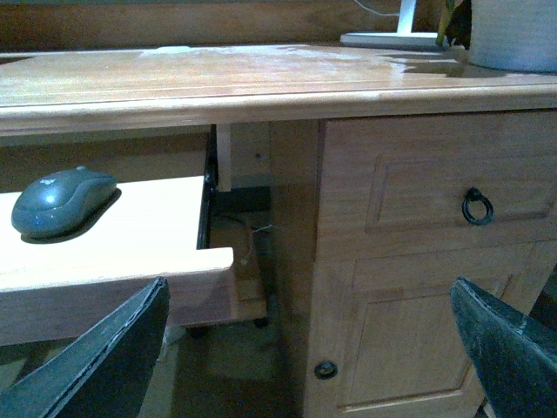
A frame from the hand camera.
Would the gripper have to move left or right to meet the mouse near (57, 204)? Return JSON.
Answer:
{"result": "left"}
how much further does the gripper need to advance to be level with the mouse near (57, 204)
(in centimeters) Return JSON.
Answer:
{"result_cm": 15.1}
